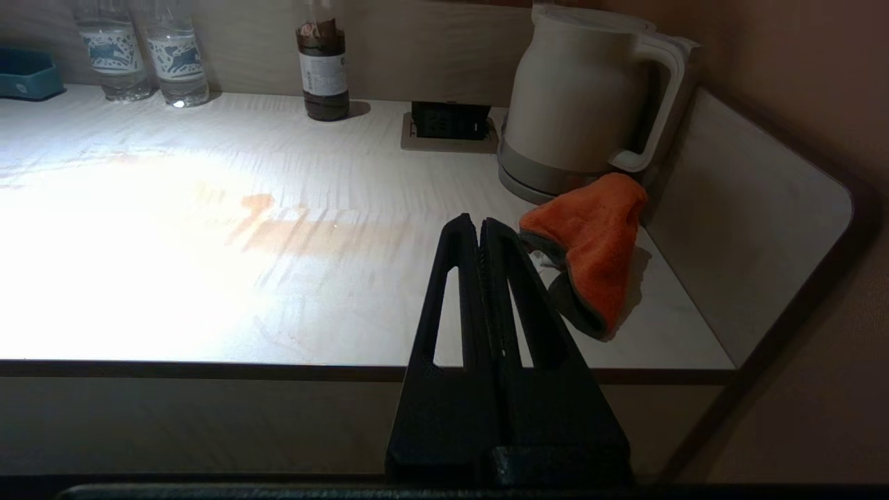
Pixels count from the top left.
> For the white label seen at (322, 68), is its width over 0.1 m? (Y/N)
N
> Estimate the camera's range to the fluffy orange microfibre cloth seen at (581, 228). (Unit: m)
0.377 m
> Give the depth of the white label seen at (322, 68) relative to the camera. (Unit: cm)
60.2 cm
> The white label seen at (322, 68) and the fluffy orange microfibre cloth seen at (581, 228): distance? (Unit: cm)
42.7 cm
